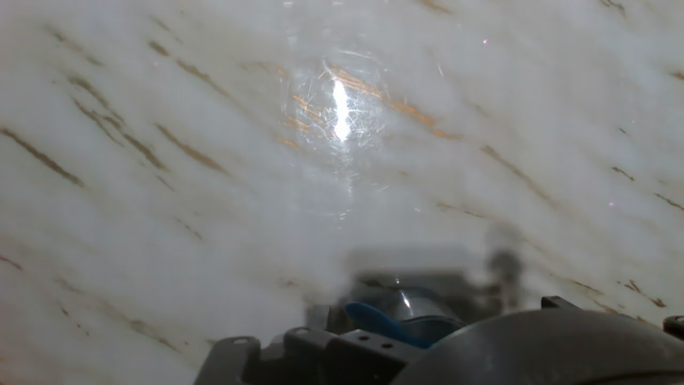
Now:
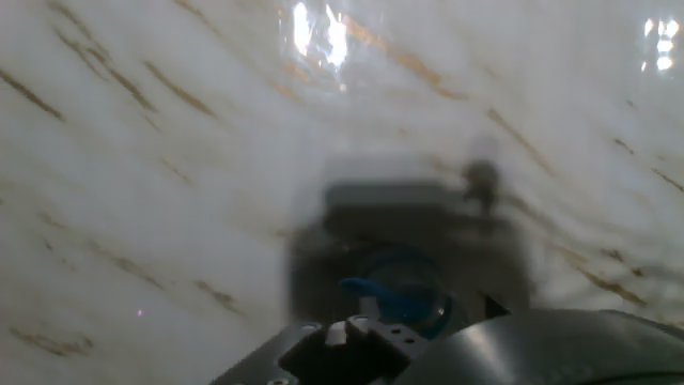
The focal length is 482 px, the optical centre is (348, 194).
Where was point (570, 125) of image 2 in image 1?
[567, 157]
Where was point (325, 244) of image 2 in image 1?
[336, 291]
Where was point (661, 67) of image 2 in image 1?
[648, 96]
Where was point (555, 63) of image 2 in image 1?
[544, 100]
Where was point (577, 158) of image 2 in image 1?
[579, 189]
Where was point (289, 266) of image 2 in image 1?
[301, 317]
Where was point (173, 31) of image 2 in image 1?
[183, 96]
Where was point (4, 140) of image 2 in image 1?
[23, 208]
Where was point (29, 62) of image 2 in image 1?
[49, 133]
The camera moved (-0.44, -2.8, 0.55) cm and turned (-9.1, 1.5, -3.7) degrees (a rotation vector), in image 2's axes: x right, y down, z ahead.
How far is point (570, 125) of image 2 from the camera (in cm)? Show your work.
In image 1: (567, 157)
Lens distortion: small
Corrected for the turn = (567, 157) rotated by (9.1, -1.5, 3.7) degrees = (561, 93)
Parallax in y = 93 - 125 = -32 px
Pixels from centre = 93 - 194 = -101 px
Depth = (focal length · move down - pixels from centre · move ahead) / parallax = (482 · (-2.8) - (-101) · 0.55) / (-32) = (-1349.6 - (-55.55)) / (-32) = -1294.05 / (-32) = 40.4 cm
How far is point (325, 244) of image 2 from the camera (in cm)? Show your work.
In image 1: (336, 291)
Lens distortion: small
Corrected for the turn = (336, 291) rotated by (9.1, -1.5, 3.7) degrees = (320, 212)
Parallax in y = 212 - 244 = -32 px
Pixels from centre = 212 - 194 = 18 px
Depth = (focal length · move down - pixels from centre · move ahead) / parallax = (482 · (-2.8) - 18 · 0.55) / (-32) = (-1349.6 - 9.9) / (-32) = -1359.5 / (-32) = 42.5 cm
